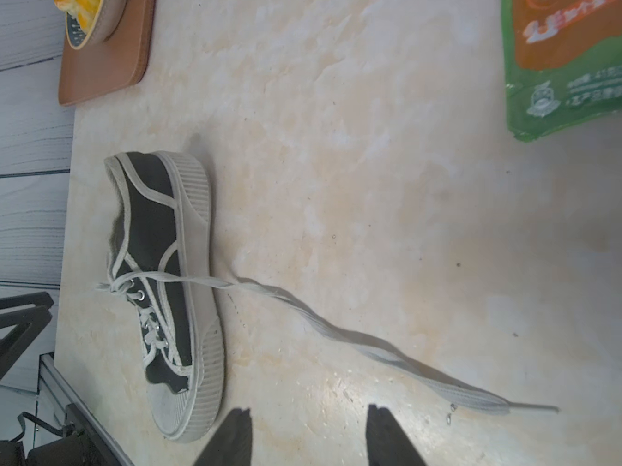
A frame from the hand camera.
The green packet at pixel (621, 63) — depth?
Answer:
Roughly 12.1 centimeters.
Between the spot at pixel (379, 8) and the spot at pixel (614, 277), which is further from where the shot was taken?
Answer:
The spot at pixel (379, 8).
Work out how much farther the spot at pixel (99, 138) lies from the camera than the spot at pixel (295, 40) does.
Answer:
Roughly 25.4 centimeters.
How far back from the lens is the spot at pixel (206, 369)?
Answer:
Roughly 25.6 centimeters.
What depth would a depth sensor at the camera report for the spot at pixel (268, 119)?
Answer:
Roughly 26.0 centimeters.
